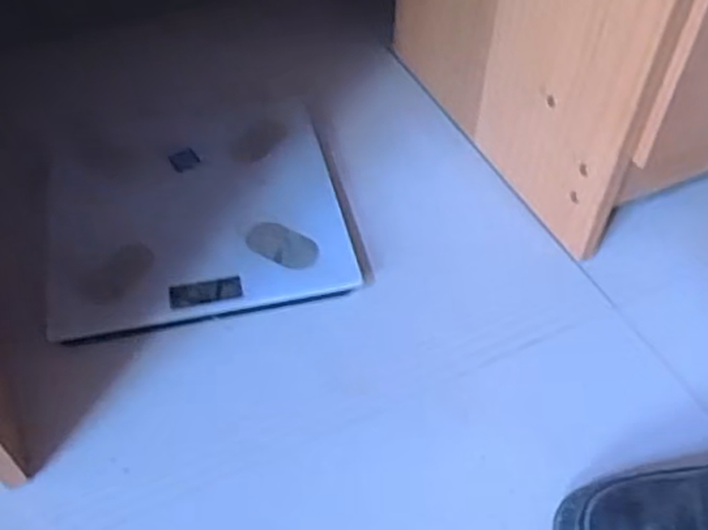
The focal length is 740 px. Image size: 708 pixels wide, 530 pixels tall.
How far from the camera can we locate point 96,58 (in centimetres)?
85.9

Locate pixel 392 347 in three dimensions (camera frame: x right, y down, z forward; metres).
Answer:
(0.031, 0.068, 0.607)

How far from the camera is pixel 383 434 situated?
57.2 cm

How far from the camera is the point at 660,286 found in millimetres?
653

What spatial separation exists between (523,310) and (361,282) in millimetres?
139

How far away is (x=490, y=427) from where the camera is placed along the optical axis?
1.901ft

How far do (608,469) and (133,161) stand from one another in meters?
0.492

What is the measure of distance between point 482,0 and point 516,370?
0.327 metres

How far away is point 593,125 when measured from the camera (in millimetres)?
581

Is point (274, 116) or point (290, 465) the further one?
point (274, 116)

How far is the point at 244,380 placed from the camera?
581mm

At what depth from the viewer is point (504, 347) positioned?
2.003 feet

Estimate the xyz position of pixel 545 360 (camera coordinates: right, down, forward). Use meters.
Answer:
(0.156, 0.078, 0.605)

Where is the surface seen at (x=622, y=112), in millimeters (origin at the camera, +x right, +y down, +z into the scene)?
(197, -112, 546)

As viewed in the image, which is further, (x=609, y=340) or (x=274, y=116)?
(x=274, y=116)

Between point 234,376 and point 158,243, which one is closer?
point 234,376

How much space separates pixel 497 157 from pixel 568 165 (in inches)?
4.60

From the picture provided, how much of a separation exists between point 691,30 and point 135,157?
484 millimetres

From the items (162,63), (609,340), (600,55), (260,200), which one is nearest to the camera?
(600,55)

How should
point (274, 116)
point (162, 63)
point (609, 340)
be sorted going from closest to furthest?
1. point (609, 340)
2. point (274, 116)
3. point (162, 63)

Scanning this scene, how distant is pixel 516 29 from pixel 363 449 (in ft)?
1.212

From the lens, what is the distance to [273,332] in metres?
0.607

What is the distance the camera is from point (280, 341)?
0.602m
